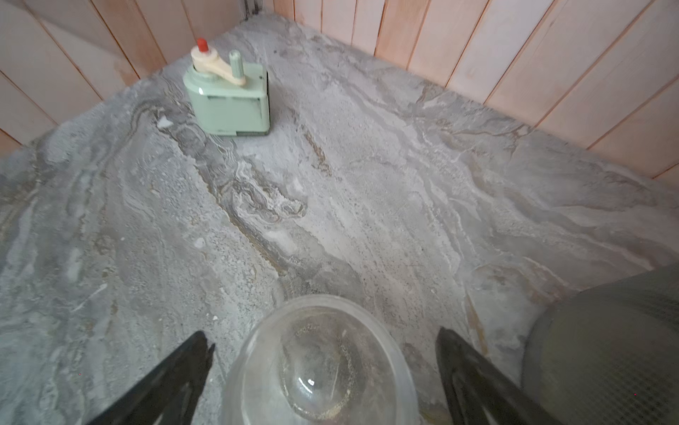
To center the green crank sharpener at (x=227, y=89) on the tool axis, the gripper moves 10.4 centimeters to the left and 8.2 centimeters up.
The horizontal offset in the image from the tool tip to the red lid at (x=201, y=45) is 12.3 centimeters to the left.
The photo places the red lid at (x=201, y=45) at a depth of 23.1 centimeters.
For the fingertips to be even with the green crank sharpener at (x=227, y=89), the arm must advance 20.7 centimeters.
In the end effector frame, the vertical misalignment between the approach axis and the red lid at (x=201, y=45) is 11.8 centimeters up.
